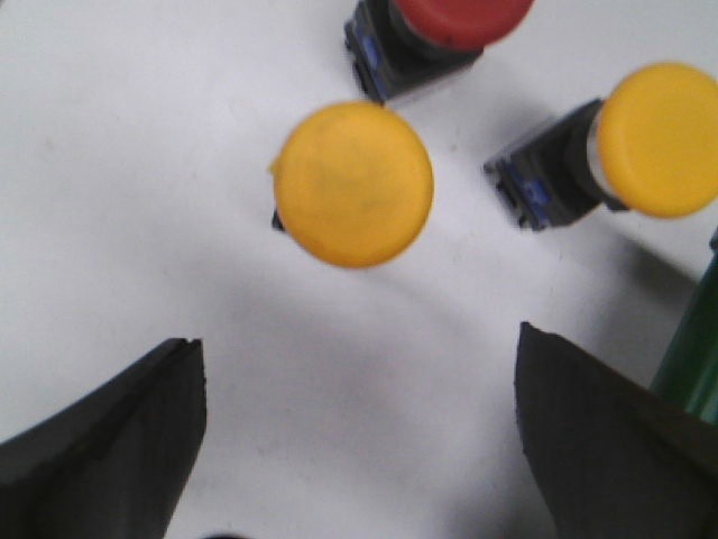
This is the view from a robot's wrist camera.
To have a horizontal scan of the image reach the red button at (465,25) before the yellow button at (352,168), should it begin at the left or right edge?
right
Copying the photo's arrangement of the yellow button at (352,168) and the red button at (465,25) onto a shelf, which side would the yellow button at (352,168) occupy, left or right?
left
